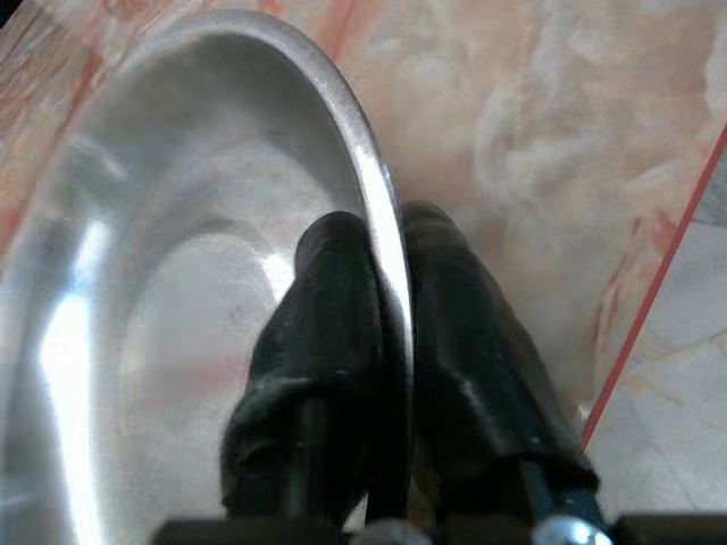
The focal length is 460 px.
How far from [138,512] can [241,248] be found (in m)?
0.092

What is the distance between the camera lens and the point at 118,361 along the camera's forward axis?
171mm

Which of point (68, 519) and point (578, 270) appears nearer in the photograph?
point (578, 270)

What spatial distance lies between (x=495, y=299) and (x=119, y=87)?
0.145 metres

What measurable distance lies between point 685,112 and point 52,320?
0.226 m

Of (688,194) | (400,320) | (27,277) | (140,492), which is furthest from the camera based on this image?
(27,277)

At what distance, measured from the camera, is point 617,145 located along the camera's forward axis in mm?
127

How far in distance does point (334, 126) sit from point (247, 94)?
0.057m

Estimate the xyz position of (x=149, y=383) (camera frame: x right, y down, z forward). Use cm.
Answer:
(-7.4, 4.0, 15.8)

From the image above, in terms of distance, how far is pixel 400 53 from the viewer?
0.187 meters

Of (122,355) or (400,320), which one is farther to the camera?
(122,355)

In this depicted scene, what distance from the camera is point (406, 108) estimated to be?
0.174m

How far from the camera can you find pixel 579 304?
12.0 cm

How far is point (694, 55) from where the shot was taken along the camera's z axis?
125 millimetres

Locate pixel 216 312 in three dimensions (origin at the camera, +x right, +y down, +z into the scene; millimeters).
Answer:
(-44, 14, 139)

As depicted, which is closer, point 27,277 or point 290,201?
point 290,201

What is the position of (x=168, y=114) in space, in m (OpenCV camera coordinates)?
(-0.063, -0.049, 0.149)

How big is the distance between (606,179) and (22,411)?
0.214 metres

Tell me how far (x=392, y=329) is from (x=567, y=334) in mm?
73

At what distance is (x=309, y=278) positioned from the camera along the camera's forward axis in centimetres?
6.5

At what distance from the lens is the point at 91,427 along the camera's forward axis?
0.556 feet

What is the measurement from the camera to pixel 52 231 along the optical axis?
0.182 m

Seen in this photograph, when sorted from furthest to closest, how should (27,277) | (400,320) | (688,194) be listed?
(27,277) → (688,194) → (400,320)
